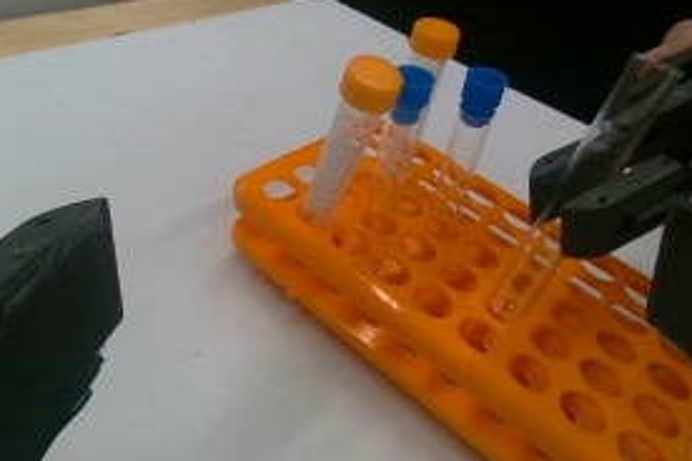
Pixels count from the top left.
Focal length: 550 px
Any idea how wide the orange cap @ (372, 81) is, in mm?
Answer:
About 20 millimetres.
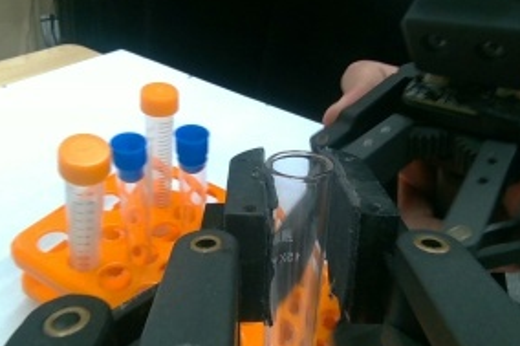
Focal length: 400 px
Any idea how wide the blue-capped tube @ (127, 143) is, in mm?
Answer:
About 14 millimetres.
